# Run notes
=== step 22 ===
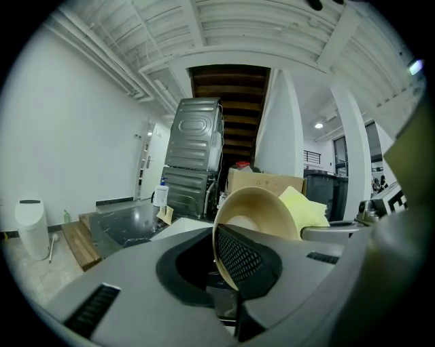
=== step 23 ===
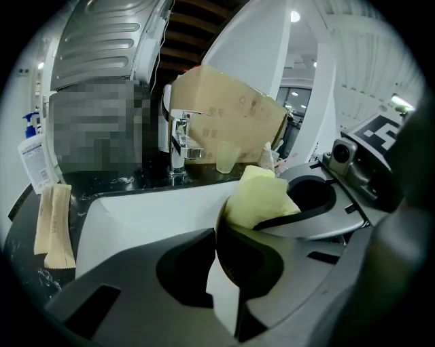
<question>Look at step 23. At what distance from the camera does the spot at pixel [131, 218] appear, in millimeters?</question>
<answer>151 mm</answer>
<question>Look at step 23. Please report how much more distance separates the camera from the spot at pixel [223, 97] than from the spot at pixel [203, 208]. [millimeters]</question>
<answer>67 mm</answer>
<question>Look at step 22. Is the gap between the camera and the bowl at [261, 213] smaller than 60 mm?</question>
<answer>no</answer>
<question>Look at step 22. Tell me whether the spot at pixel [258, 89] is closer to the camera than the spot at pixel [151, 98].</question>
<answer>yes</answer>
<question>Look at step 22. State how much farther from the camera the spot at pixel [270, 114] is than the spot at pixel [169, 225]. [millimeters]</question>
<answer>1118 mm</answer>
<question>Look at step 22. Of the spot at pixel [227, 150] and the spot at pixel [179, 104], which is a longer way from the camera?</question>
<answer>the spot at pixel [227, 150]</answer>
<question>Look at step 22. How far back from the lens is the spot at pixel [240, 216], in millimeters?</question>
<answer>137 mm</answer>
